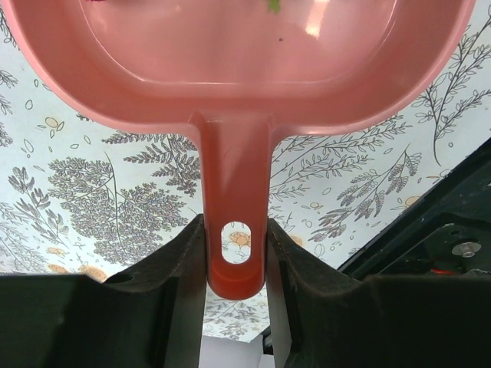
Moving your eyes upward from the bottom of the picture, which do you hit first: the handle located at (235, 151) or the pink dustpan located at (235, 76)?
the handle
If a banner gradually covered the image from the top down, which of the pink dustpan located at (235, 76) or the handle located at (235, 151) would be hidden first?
the pink dustpan
